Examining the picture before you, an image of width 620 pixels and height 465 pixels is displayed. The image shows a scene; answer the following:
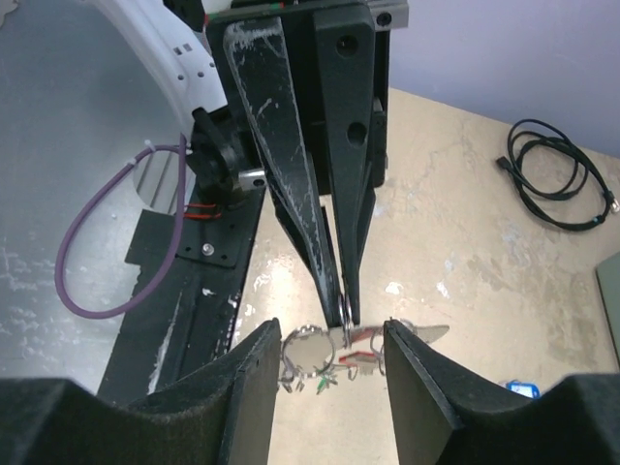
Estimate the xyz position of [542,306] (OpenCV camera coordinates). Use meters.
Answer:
(0.323, 0.103, 0.559)

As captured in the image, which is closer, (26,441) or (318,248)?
(26,441)

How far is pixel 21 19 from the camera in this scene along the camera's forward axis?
56.4cm

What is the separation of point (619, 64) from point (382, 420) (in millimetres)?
611

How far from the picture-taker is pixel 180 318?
0.454 meters

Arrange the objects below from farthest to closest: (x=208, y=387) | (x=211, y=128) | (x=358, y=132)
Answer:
(x=211, y=128) > (x=358, y=132) > (x=208, y=387)

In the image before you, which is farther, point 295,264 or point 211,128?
point 295,264

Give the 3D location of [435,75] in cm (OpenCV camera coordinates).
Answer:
(19.8, -24.8, 65.1)

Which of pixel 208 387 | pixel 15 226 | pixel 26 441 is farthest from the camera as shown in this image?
pixel 15 226

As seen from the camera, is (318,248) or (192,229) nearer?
(318,248)

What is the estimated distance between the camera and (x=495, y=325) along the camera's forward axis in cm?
53.1

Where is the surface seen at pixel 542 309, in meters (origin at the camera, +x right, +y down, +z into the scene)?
(0.320, 0.106, 0.557)

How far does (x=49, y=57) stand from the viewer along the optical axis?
1.802 feet

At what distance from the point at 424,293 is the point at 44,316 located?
0.421 m

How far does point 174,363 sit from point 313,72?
0.357 meters

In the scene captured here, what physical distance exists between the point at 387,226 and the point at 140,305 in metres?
0.313

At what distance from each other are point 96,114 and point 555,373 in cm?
66.5

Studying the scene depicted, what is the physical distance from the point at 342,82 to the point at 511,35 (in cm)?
55.2

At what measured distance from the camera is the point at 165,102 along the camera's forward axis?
558mm

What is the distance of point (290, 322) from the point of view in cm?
48.0

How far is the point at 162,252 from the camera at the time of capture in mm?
476

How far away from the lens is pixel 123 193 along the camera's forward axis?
0.495 metres

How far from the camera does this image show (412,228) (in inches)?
22.31
